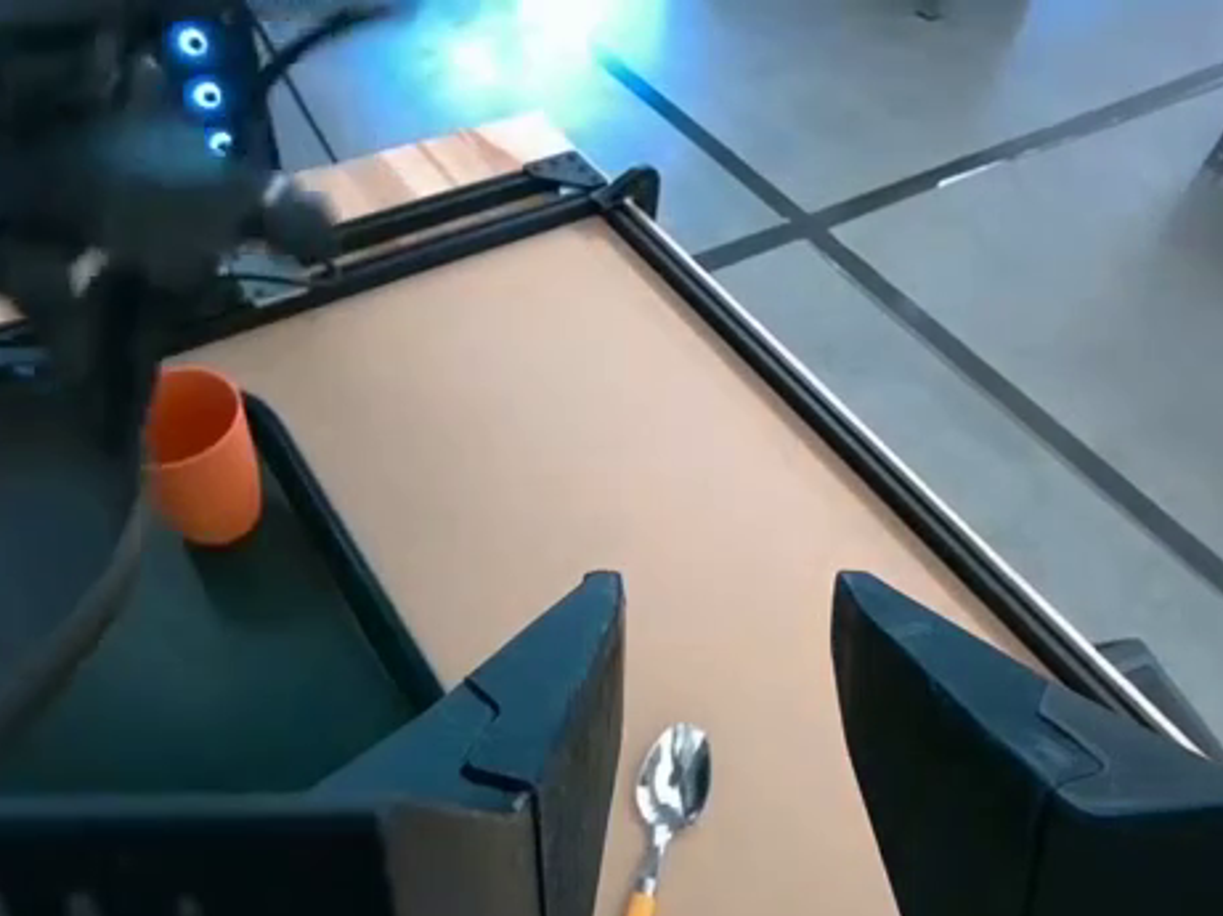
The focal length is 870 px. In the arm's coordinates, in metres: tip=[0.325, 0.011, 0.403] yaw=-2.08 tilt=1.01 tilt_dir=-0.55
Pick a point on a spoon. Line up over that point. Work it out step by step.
Spoon: at (669, 787)
Where the gripper would land: below the image
Offset right in the image ≈ 0.019 m
Offset up in the image ≈ 0.112 m
Image right, in the arm's axes = (cos(yaw), sin(yaw)) = (cos(-2.08), sin(-2.08)) = (-0.487, -0.873)
Image up, in the arm's axes = (-sin(yaw), cos(yaw)) = (0.873, -0.487)
Move = offset right × image right + offset up × image up = 0.019 × (-0.487, -0.873) + 0.112 × (0.873, -0.487) = (0.089, -0.071) m
Target = tip + move = (0.325, 0.011) + (0.089, -0.071) = (0.414, -0.060) m
Distance to move = √(0.089² + (-0.071)²) = 0.114 m
Lined up to begin with (within 0.02 m)? 0.114 ≥ 0.02, so no
